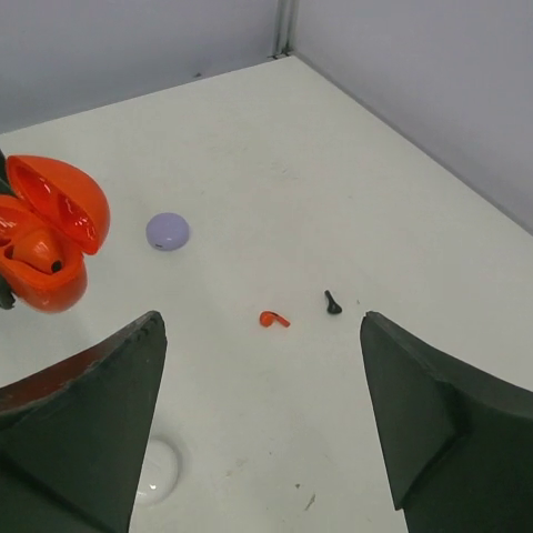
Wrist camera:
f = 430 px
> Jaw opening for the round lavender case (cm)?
5.0 cm.
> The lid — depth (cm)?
14.1 cm.
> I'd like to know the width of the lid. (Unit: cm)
2.1 cm.
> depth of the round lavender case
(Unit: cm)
50.3 cm.
